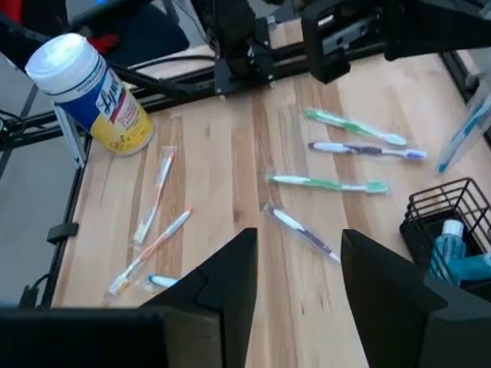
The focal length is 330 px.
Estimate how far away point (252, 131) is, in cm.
62.3
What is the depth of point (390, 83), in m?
0.60
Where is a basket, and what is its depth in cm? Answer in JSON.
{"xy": [457, 204], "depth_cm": 43.2}
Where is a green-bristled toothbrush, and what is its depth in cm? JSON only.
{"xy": [375, 187], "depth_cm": 50.0}
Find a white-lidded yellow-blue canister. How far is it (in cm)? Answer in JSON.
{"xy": [69, 71], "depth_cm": 50.9}
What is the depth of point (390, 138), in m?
0.54
